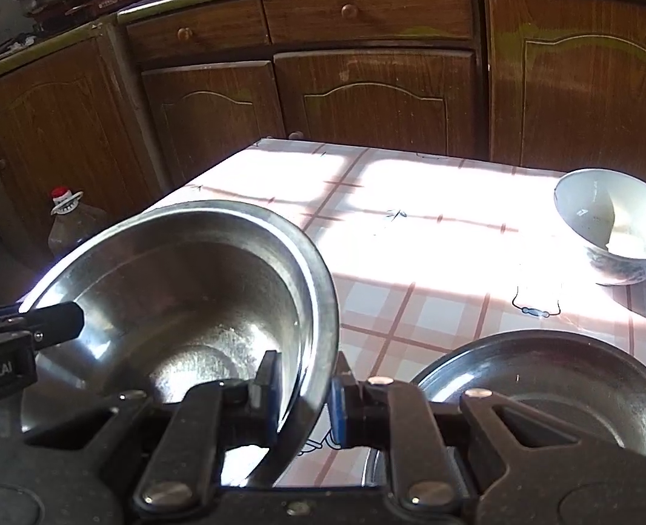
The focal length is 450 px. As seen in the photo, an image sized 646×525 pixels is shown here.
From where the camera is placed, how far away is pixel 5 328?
0.142 m

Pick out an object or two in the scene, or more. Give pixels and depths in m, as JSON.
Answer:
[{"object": "pink checked cloth", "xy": [449, 253], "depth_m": 0.417}, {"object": "large steel bowl", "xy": [188, 296], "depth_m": 0.193}, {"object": "shallow steel plate", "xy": [552, 393], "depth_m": 0.280}]

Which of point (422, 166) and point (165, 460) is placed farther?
point (422, 166)

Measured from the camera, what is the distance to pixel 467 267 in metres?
0.400

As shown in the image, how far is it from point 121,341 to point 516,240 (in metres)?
0.367

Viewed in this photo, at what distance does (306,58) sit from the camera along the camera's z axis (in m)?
0.745

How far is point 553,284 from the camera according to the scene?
1.203 ft

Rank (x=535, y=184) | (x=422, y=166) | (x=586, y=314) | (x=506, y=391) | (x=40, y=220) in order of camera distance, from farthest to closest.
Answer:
(x=40, y=220) > (x=422, y=166) > (x=535, y=184) > (x=586, y=314) > (x=506, y=391)

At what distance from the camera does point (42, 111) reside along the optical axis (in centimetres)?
88.2

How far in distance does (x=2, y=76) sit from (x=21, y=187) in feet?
0.972

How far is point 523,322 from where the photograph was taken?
1.120ft

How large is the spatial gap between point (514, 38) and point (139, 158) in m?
0.889

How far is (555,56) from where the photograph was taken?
1.810 feet

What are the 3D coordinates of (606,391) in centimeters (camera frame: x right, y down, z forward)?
(19.7, 8.9, 26.0)

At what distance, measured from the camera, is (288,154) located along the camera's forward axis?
620mm

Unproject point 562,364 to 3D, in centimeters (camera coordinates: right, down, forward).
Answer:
(17.0, 7.2, 28.3)

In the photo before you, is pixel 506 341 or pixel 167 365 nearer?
pixel 167 365

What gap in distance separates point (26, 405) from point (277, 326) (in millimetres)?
107
